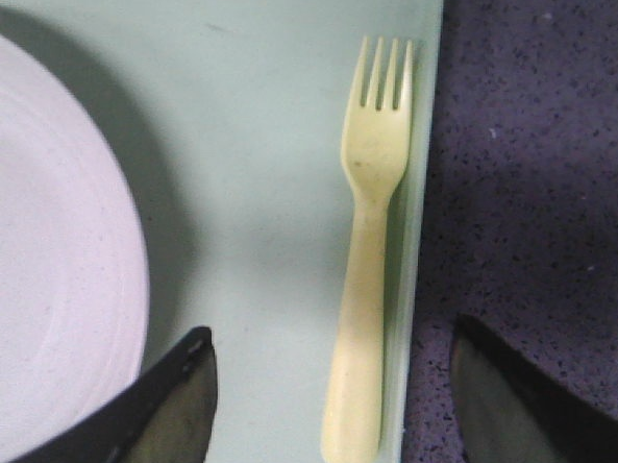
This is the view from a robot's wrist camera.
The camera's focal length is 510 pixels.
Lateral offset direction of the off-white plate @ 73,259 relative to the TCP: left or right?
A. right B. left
B.

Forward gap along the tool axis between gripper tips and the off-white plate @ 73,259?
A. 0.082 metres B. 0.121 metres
A.

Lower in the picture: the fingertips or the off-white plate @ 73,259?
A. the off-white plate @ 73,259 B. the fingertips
B.

